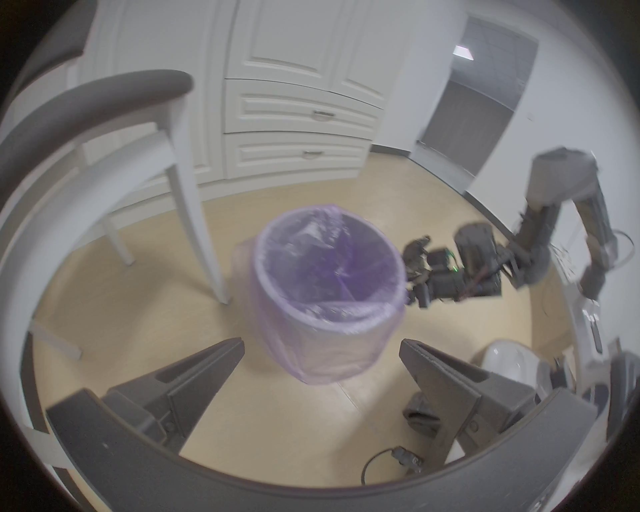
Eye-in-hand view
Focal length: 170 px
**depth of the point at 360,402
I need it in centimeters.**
31.1 centimeters.

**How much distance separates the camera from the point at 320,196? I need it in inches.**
31.4 inches.

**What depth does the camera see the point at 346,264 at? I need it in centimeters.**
34.5 centimeters.

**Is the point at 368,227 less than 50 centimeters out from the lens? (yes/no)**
Yes.

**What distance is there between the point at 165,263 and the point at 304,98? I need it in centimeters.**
73.9 centimeters.

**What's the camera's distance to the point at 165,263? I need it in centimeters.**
40.8 centimeters.

